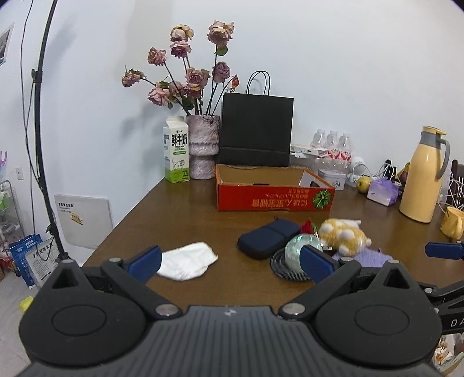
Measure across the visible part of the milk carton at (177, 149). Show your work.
Actual span: about 9.4 cm
Edge pixels: (163, 150), (189, 149)
Span in the image = sqrt((189 - 163)^2 + (150 - 149)^2) = 26 px
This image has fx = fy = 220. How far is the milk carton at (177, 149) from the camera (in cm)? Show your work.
Depth = focal length * actual span / span in the image = 220 * 9.4 / 26 = 79.5 cm
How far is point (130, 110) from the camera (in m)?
0.84
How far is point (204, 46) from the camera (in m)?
0.74
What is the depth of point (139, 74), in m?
0.63
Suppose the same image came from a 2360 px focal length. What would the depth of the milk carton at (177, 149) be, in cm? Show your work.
Depth = focal length * actual span / span in the image = 2360 * 9.4 / 26 = 853.2 cm
